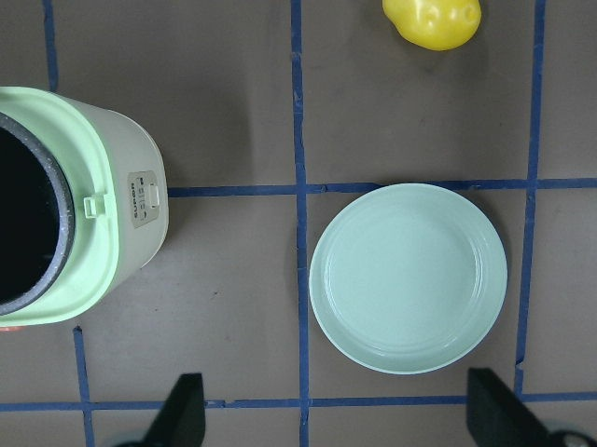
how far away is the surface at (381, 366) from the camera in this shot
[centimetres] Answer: 46.0 centimeters
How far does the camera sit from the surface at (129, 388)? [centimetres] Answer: 48.6 centimeters
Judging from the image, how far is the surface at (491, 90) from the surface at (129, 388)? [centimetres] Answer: 50.5 centimeters
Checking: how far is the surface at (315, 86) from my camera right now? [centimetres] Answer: 43.4 centimeters
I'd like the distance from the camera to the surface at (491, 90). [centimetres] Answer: 43.4 centimeters
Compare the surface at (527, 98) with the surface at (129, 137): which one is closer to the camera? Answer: The surface at (129, 137)
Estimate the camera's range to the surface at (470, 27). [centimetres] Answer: 38.7 centimeters
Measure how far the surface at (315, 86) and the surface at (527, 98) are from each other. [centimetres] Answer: 21.5 centimeters
